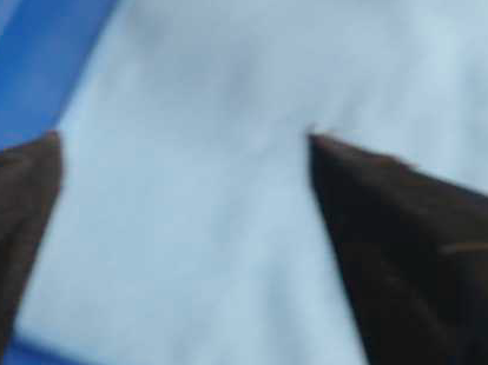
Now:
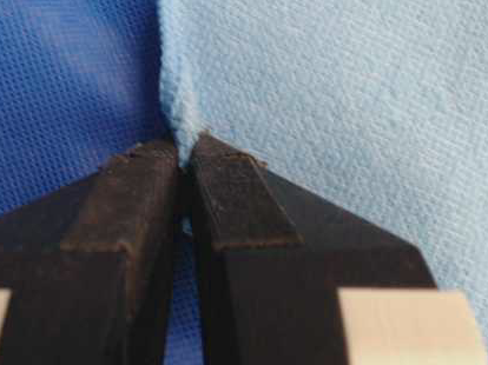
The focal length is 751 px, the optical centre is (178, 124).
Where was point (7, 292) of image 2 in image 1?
moved
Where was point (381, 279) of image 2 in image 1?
on the gripper
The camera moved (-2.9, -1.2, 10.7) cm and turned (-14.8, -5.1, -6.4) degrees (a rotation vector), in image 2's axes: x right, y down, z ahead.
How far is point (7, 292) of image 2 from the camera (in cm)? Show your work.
Same point in image 1: it moved, so can't triangulate
Estimated depth ≈ 7.1 cm
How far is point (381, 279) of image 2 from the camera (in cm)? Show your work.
Same point in image 1: it moves with the camera, so can't triangulate
Estimated depth ≈ 7.1 cm
